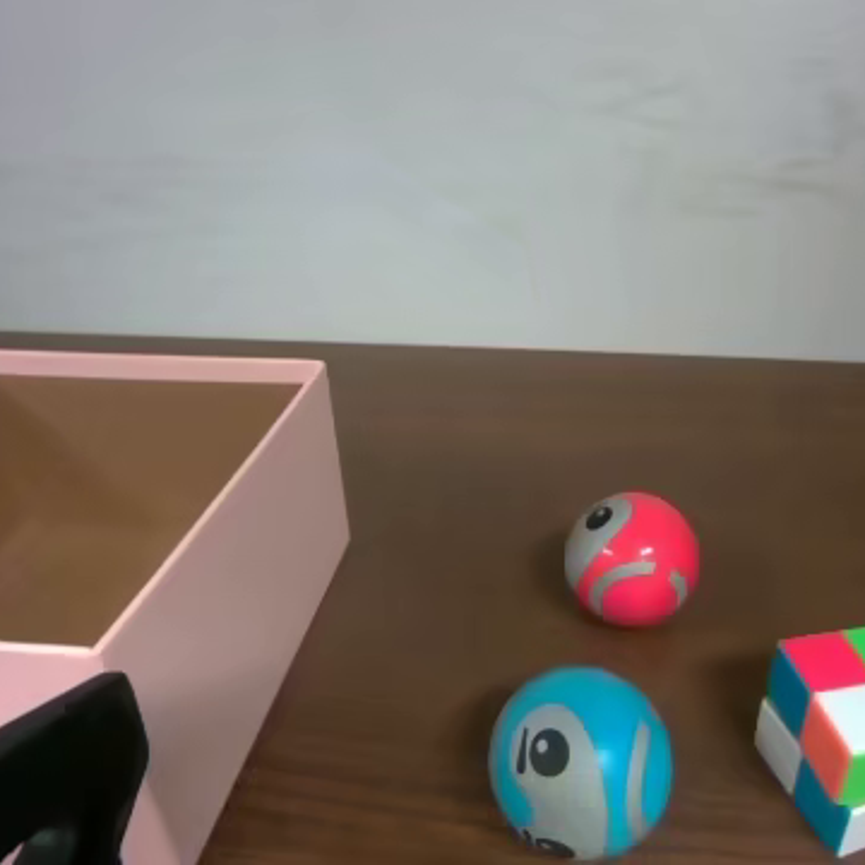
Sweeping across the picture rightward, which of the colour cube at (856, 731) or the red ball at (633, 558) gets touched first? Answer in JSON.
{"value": "the red ball"}
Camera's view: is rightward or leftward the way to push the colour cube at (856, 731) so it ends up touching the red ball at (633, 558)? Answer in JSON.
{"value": "leftward"}
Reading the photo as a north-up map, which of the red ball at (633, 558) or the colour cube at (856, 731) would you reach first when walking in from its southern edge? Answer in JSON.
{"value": "the colour cube"}
